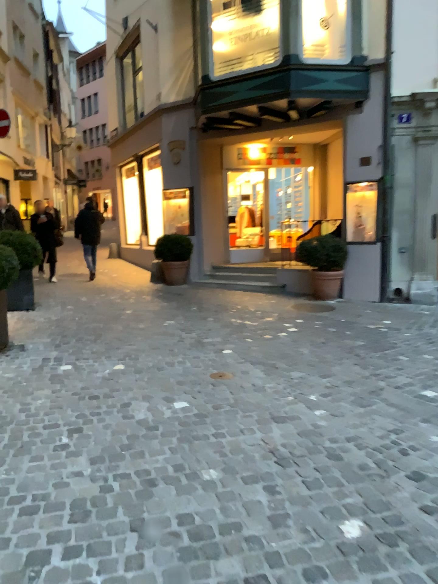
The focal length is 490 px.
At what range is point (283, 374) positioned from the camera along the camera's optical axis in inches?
162

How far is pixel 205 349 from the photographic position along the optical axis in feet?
16.0

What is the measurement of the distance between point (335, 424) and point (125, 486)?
4.58 ft

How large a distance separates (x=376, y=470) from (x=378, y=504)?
315 mm

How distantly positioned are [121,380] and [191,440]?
1.22 meters

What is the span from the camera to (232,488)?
7.72 ft

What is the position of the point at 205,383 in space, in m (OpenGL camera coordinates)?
(-0.10, -0.78, -3.88)

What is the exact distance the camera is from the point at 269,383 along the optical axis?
3.88 m

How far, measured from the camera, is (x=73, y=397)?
11.6ft

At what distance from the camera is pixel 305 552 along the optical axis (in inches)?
74.5

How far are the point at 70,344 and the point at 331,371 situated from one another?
2615 millimetres

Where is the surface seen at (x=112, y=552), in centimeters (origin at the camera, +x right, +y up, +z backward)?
(-42, -104, -190)

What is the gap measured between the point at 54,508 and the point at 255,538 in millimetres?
910

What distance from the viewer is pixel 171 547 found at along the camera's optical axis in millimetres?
1932

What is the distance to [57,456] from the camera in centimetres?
266

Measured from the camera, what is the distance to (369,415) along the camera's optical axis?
3217 millimetres

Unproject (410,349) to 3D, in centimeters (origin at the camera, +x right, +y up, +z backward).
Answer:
(189, -62, -479)
